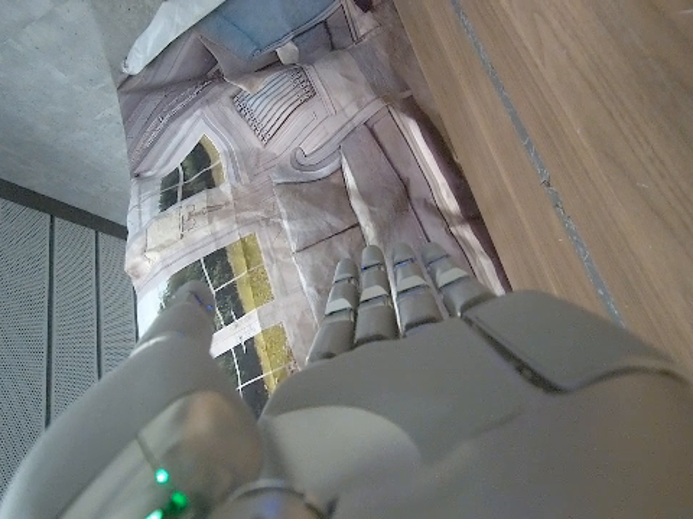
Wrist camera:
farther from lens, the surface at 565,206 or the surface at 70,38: surface at 70,38
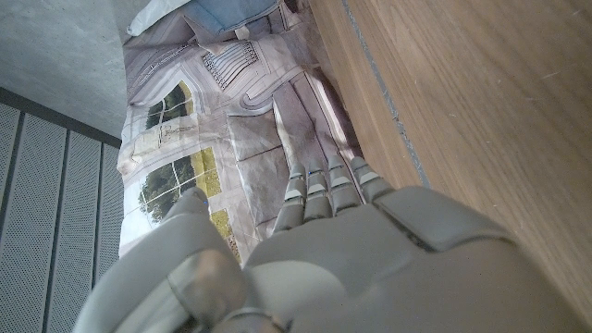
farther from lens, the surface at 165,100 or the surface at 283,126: surface at 165,100
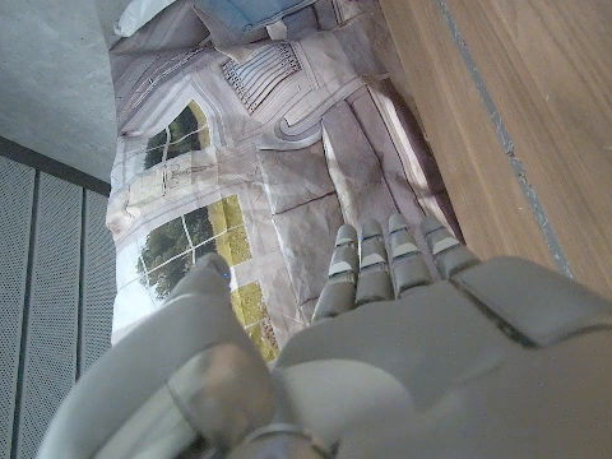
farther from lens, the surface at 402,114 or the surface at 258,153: surface at 258,153
